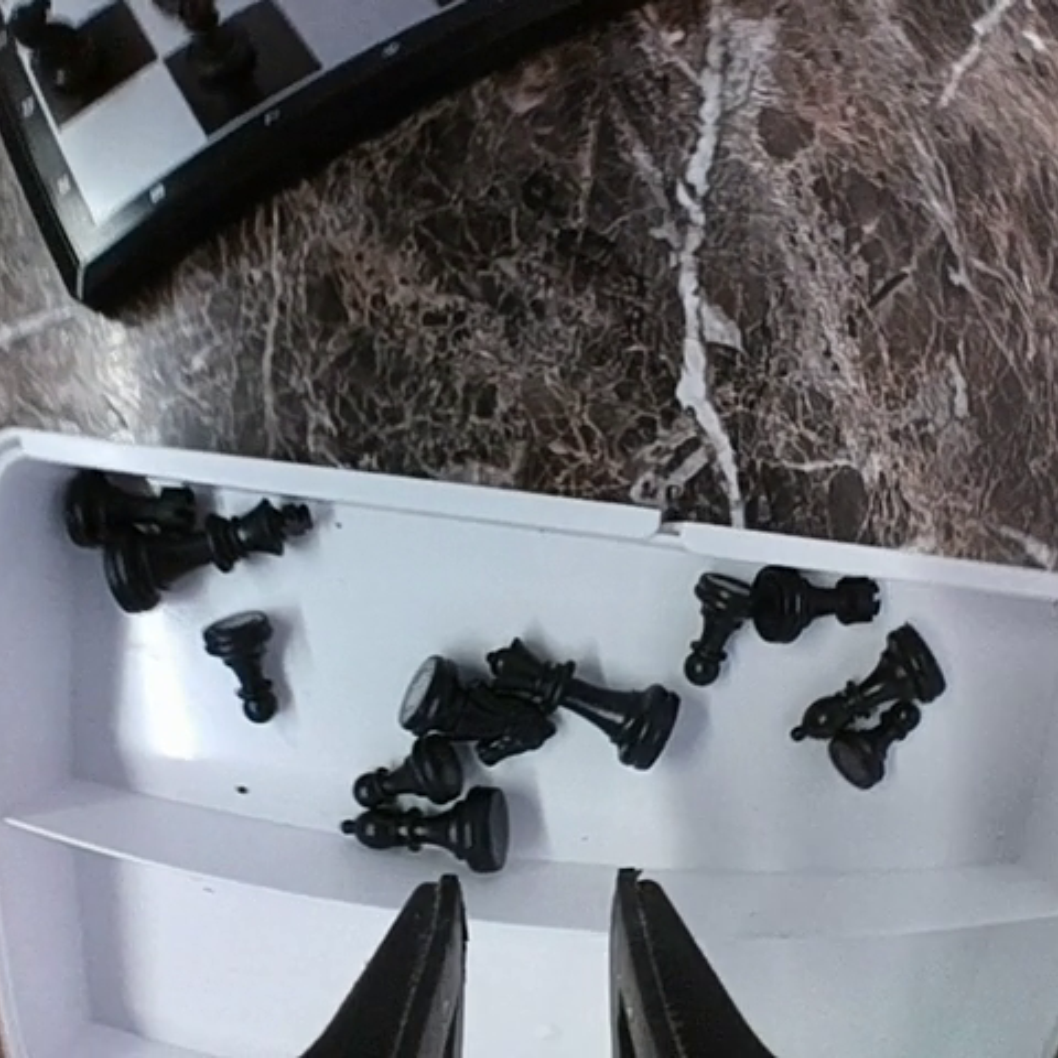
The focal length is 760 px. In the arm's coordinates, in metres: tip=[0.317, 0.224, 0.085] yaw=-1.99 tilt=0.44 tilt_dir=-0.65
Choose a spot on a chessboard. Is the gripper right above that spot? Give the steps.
Chessboard: at (150, 115)
Going straight down, the gripper lands at: (506, 761)
Gap right in the picture: about -0.085 m
Gap up in the picture: about 0.152 m
Picture right, in the arm's axes = (cos(yaw), sin(yaw)) = (cos(-1.99), sin(-1.99)) = (-0.407, -0.913)
Picture up, in the arm's axes = (-sin(yaw), cos(yaw)) = (0.913, -0.407)
Move = gap right * picture right + gap up * picture up = -0.085 * (-0.407, -0.913) + 0.152 * (0.913, -0.407) = (0.173, 0.016) m
Target = tip + move = (0.317, 0.224) + (0.173, 0.016) = (0.490, 0.240) m
Distance to move = sqrt(0.173^2 + 0.016^2) = 0.174 m
Lined up (within 0.02 m)? 0.174 >= 0.02, so no
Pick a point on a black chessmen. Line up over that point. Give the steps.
Black chessmen: at (474, 832)
Going straight down, the gripper lands at: (506, 761)
Gap right in the picture: about -0.007 m
Gap up in the picture: about -0.014 m
Picture right, in the arm's axes = (cos(yaw), sin(yaw)) = (cos(-1.99), sin(-1.99)) = (-0.407, -0.913)
Picture up, in the arm's axes = (-sin(yaw), cos(yaw)) = (0.913, -0.407)
Move = gap right * picture right + gap up * picture up = -0.007 * (-0.407, -0.913) + (-0.014) * (0.913, -0.407) = (-0.010, 0.012) m
Target = tip + move = (0.317, 0.224) + (-0.010, 0.012) = (0.307, 0.236) m
Distance to move = sqrt((-0.010)^2 + 0.012^2) = 0.016 m
Lined up before moving (within 0.02 m)? 0.016 < 0.02, so yes
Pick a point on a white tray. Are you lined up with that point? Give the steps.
White tray: at (175, 913)
Going straight down, the gripper lands at: (506, 761)
Gap right in the picture: about -0.085 m
Gap up in the picture: about -0.047 m
Picture right, in the arm's axes = (cos(yaw), sin(yaw)) = (cos(-1.99), sin(-1.99)) = (-0.407, -0.913)
Picture up, in the arm's axes = (-sin(yaw), cos(yaw)) = (0.913, -0.407)
Move = gap right * picture right + gap up * picture up = -0.085 * (-0.407, -0.913) + (-0.047) * (0.913, -0.407) = (-0.008, 0.097) m
Target = tip + move = (0.317, 0.224) + (-0.008, 0.097) = (0.309, 0.321) m
Distance to move = sqrt((-0.008)^2 + 0.097^2) = 0.097 m
Lined up (within 0.02 m)? 0.097 >= 0.02, so no
